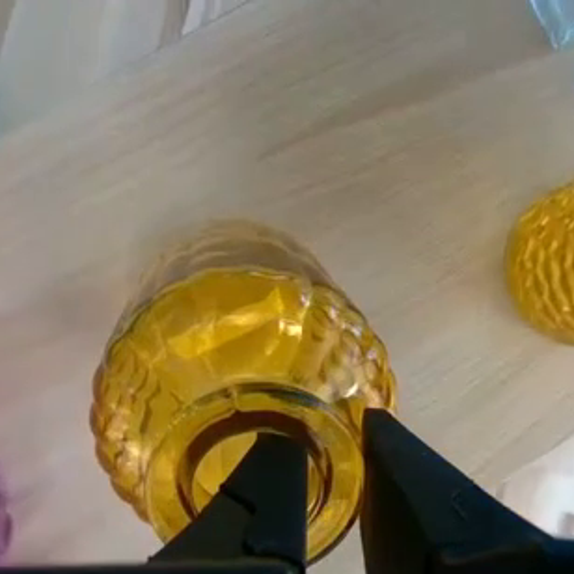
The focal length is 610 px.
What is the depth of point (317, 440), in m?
0.094
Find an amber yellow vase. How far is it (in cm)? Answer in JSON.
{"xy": [239, 373], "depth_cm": 10.1}
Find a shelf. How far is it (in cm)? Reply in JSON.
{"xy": [444, 243], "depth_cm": 22.0}
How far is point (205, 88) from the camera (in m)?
0.210
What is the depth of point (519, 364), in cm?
22.4
